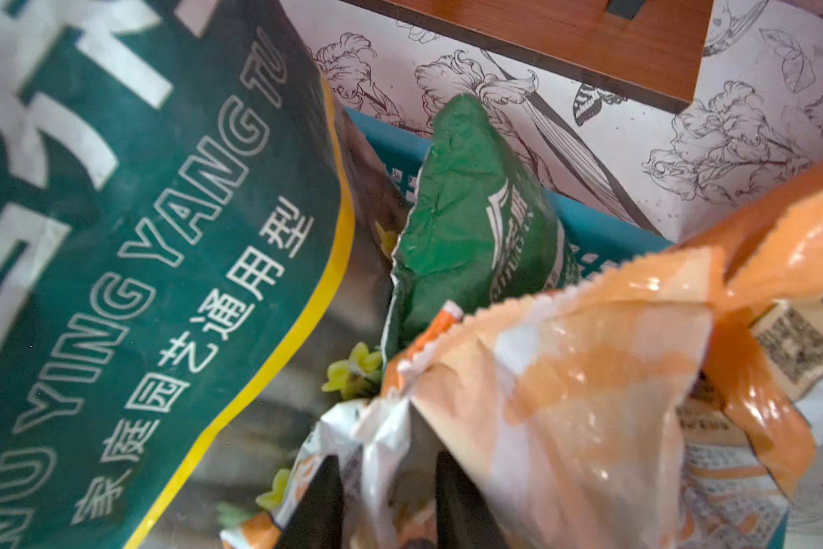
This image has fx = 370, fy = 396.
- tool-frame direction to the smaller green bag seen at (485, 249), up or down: up
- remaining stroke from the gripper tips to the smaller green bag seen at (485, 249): 5.3 cm
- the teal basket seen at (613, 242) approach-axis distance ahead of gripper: 11.3 cm
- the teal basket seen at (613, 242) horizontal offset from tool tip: 11.3 cm to the right
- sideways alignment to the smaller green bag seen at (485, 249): 3.1 cm to the right
